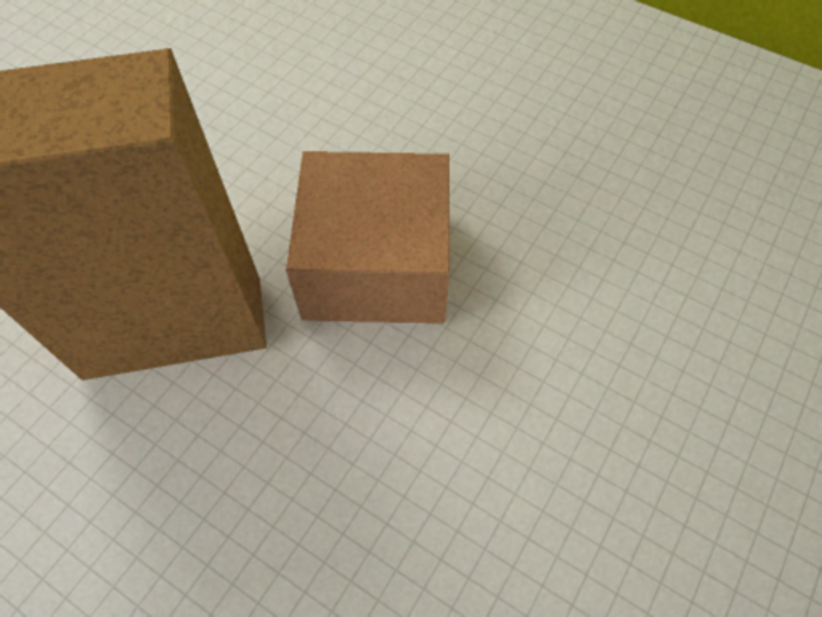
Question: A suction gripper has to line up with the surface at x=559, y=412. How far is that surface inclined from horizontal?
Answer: 0°

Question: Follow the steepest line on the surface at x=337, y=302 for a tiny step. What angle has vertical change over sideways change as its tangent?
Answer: 90°

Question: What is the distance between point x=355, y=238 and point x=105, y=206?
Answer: 11 cm

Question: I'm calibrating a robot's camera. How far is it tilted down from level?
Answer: 61°

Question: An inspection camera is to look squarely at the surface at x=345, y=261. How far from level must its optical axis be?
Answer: 89°

